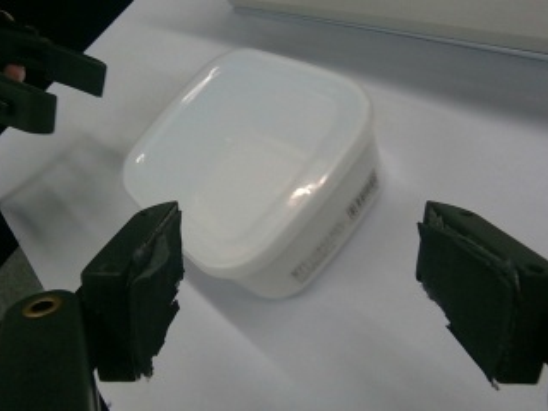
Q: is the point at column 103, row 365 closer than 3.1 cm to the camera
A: No.
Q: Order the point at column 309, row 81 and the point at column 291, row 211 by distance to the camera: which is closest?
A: The point at column 291, row 211.
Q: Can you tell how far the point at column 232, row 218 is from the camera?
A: ~17 cm.
